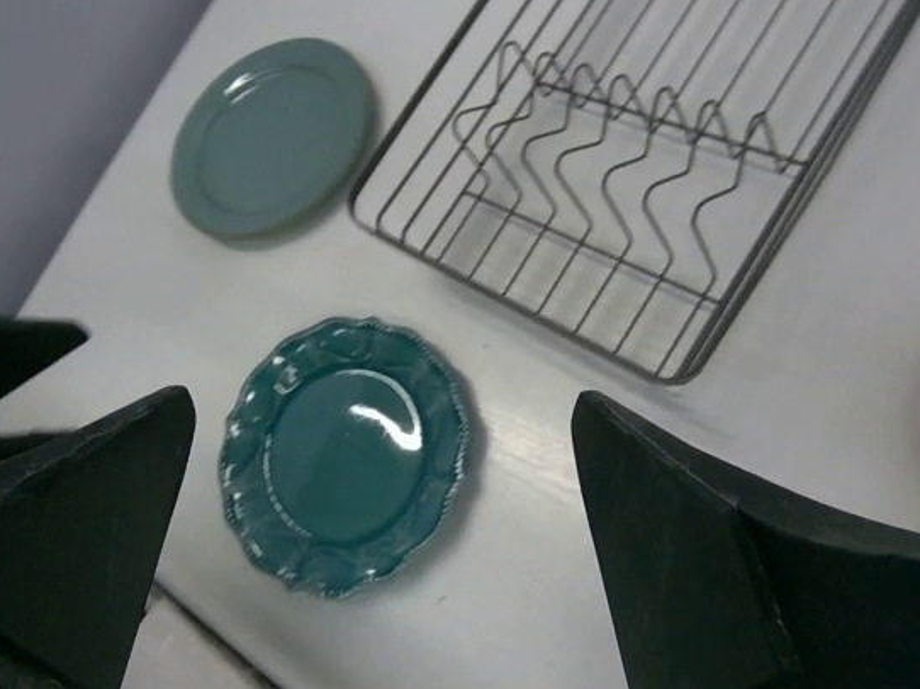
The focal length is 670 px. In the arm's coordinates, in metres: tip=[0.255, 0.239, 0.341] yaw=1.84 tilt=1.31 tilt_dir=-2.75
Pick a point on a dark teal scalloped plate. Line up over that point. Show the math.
Dark teal scalloped plate: pixel (347, 430)
Where the gripper would land: (608, 538)
Error right in the image ≈ -0.184 m
Error up in the image ≈ 0.084 m
Image right, in the arm's axes = (cos(yaw), sin(yaw)) = (cos(1.84), sin(1.84)) = (-0.266, 0.964)
Image up, in the arm's axes = (-sin(yaw), cos(yaw)) = (-0.964, -0.266)
Move = error right * image right + error up * image up = -0.184 * (-0.266, 0.964) + 0.084 * (-0.964, -0.266) = (-0.032, -0.200) m
Target = tip + move = (0.255, 0.239) + (-0.032, -0.200) = (0.223, 0.039) m
Length of the move = sqrt((-0.032)^2 + (-0.200)^2) = 0.203 m
Lined up already (within 0.02 m)? 0.203 >= 0.02, so no
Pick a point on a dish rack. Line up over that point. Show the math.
Dish rack: pixel (630, 121)
Where the gripper would land: (608, 538)
Error right in the image ≈ 0.052 m
Error up in the image ≈ 0.303 m
Image right, in the arm's axes = (cos(yaw), sin(yaw)) = (cos(1.84), sin(1.84)) = (-0.266, 0.964)
Image up, in the arm's axes = (-sin(yaw), cos(yaw)) = (-0.964, -0.266)
Move = error right * image right + error up * image up = 0.052 * (-0.266, 0.964) + 0.303 * (-0.964, -0.266) = (-0.306, -0.030) m
Target = tip + move = (0.255, 0.239) + (-0.306, -0.030) = (-0.051, 0.209) m
Length of the move = sqrt((-0.306)^2 + (-0.030)^2) = 0.307 m
Lined up already (within 0.02 m)? 0.307 >= 0.02, so no
